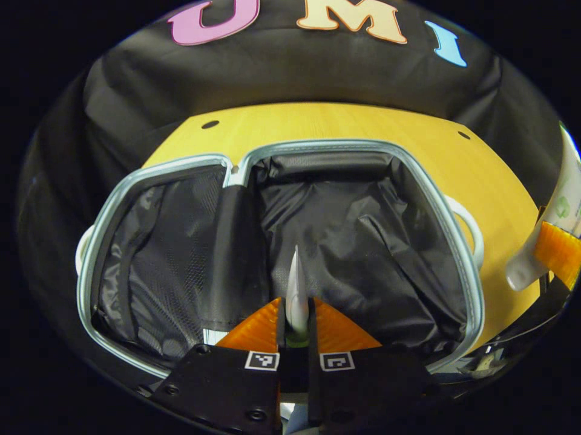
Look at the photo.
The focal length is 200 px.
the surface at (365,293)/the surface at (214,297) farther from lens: the surface at (365,293)
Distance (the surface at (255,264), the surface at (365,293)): 11 cm
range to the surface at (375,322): 15 cm
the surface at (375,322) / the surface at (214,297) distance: 15 cm
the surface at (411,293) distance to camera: 16 cm
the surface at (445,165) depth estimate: 34 cm
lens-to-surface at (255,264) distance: 18 cm
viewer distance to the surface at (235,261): 15 cm
